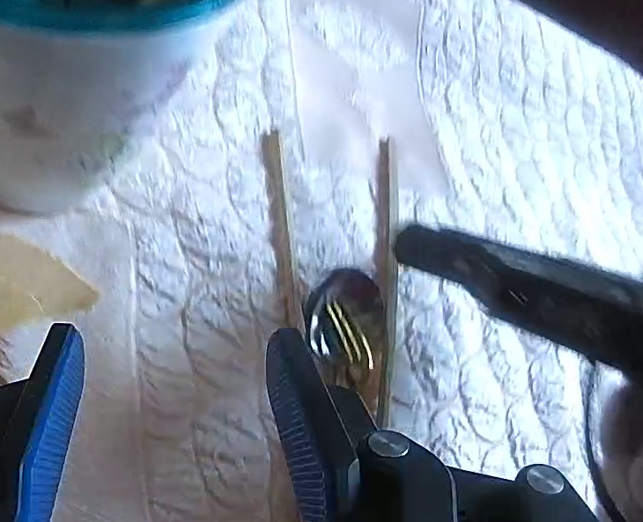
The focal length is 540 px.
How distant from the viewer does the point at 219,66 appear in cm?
26.3

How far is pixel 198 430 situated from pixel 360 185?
152 mm

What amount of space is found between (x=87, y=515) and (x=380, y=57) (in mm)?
293

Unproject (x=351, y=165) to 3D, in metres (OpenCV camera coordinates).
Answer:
(0.017, -0.049, 0.283)

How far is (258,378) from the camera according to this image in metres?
0.21

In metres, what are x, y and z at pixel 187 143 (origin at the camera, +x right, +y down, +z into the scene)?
(-0.061, -0.054, 0.239)

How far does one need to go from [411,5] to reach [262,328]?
23.8 centimetres

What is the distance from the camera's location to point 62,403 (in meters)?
0.10

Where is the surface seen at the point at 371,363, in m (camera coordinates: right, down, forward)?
(0.023, 0.045, 0.236)

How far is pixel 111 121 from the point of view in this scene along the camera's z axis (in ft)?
0.48

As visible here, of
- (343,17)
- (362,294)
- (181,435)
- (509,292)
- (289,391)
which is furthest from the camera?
(343,17)

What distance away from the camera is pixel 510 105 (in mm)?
381

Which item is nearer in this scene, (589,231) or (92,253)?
(92,253)

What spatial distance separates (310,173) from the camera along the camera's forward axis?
267 mm

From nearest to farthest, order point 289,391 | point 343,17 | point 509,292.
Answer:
point 289,391
point 509,292
point 343,17

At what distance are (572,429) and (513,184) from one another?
6.45 inches

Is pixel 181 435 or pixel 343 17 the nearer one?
pixel 181 435

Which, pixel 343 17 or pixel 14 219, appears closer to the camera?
pixel 14 219

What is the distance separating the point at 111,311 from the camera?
0.19 meters

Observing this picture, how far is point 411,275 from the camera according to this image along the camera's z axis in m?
0.27

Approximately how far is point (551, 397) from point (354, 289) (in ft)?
0.48

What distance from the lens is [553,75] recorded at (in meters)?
0.40

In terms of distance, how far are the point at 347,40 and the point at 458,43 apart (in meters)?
0.09
